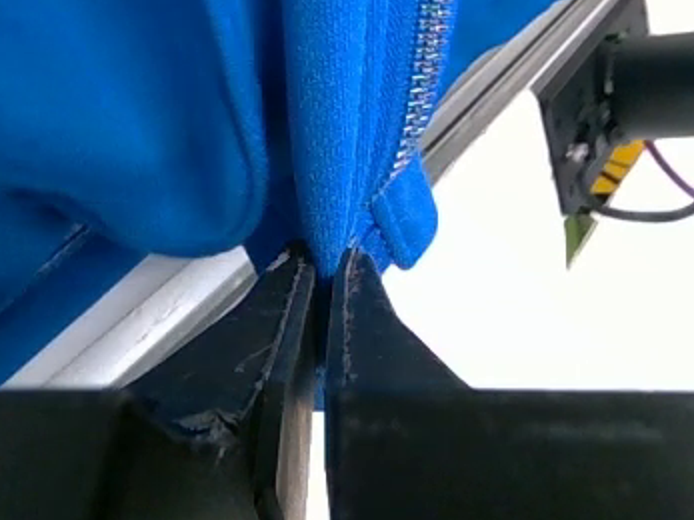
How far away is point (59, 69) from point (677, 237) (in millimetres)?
612

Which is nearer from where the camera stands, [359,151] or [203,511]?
[203,511]

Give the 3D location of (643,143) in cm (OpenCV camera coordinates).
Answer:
(20.7, -8.2, 54.0)

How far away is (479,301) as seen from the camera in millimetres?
350

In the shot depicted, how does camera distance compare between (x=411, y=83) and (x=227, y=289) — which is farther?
(x=227, y=289)

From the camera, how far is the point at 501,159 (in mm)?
362

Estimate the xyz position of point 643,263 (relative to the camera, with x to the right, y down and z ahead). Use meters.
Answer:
(0.214, 0.002, 0.566)

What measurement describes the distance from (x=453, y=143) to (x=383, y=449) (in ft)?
1.024

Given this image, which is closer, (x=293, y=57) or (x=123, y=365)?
(x=293, y=57)

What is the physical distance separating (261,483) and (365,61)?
0.249 ft

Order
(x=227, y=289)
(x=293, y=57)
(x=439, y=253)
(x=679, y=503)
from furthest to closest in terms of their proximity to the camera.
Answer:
(x=439, y=253)
(x=227, y=289)
(x=293, y=57)
(x=679, y=503)

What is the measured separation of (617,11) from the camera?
0.482m

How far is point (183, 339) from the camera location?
219mm

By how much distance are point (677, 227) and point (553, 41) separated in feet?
0.948

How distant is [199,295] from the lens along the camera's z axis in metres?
0.222

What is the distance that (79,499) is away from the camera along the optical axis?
3.8 centimetres

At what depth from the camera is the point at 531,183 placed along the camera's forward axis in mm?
391

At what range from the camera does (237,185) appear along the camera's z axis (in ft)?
0.455

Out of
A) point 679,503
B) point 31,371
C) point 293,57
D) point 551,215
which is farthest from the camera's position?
point 551,215

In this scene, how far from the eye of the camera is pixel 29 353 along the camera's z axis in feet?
0.586

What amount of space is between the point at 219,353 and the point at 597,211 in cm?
39.9

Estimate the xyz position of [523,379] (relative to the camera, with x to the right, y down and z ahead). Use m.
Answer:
(0.087, 0.058, 0.393)

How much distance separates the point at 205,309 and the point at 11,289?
0.205 ft
